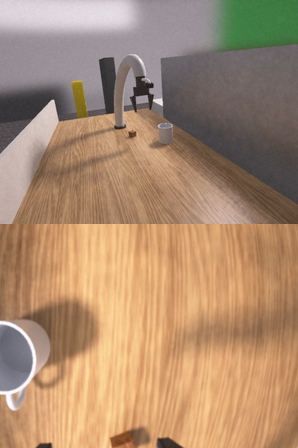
Operator: Estimate depth: the mug at (9, 356). [millimeters] Reply in plain English.
Robot: The camera sees the mug at (9, 356) at a depth of 295 millimeters.
Operator: Estimate depth: the surface at (275, 253). [millimeters] Reply in plain English.
Robot: The camera sees the surface at (275, 253) at a depth of 418 millimeters.
Operator: Estimate depth: the cube at (124, 447). [millimeters] Reply in plain English.
Robot: The camera sees the cube at (124, 447) at a depth of 326 millimeters.
Operator: Estimate depth: the surface at (44, 394). [millimeters] Reply in plain English.
Robot: The camera sees the surface at (44, 394) at a depth of 319 millimeters.
Operator: Estimate depth: the surface at (222, 427). [millimeters] Reply in plain English.
Robot: The camera sees the surface at (222, 427) at a depth of 417 millimeters.
Operator: Estimate depth: the surface at (248, 260). [millimeters] Reply in plain English.
Robot: The camera sees the surface at (248, 260) at a depth of 398 millimeters.
Operator: How far away does the surface at (163, 367) sit from the point where this was shot? [millimeters] Reply in plain English.
Robot: The scene depth at the surface at (163, 367) is 368 millimeters.
